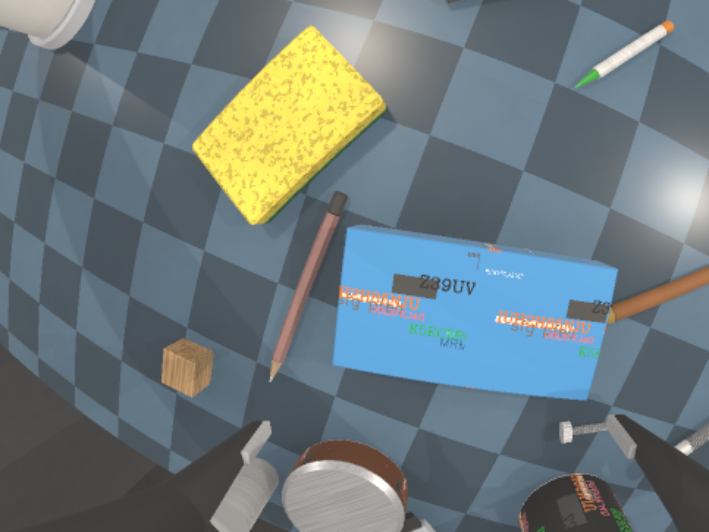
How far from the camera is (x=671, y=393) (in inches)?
8.93

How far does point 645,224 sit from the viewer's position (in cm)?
21.8

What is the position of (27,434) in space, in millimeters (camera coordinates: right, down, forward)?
(-776, 381, 747)

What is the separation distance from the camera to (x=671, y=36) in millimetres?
194

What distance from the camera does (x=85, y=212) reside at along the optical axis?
1.006ft

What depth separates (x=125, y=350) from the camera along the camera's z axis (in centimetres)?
31.5

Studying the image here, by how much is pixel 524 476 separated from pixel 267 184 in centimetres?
25.7

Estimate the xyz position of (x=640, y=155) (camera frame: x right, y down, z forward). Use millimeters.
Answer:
(172, -68, 213)

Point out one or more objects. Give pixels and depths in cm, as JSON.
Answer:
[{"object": "bolt", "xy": [570, 429], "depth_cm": 23.5}, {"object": "box", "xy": [470, 313], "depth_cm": 21.4}, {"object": "cube", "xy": [187, 366], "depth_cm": 27.0}, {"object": "pencil", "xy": [307, 279], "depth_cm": 26.1}, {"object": "sponge", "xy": [286, 127], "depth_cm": 23.4}, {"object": "pen", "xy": [665, 293], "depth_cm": 21.1}]

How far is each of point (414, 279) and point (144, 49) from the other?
0.877 ft

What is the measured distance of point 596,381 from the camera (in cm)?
23.8

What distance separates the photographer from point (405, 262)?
21.8 cm

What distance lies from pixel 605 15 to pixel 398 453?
32.3 cm

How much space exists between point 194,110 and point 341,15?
11.8cm

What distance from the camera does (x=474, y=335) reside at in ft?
0.71
